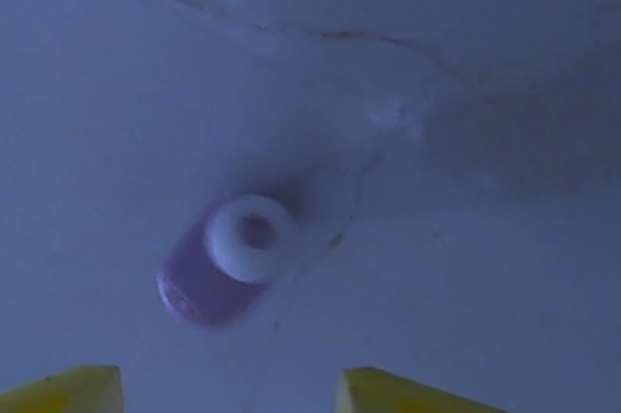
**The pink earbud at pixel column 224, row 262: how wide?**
1.6 cm

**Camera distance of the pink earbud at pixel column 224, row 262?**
12.2 cm

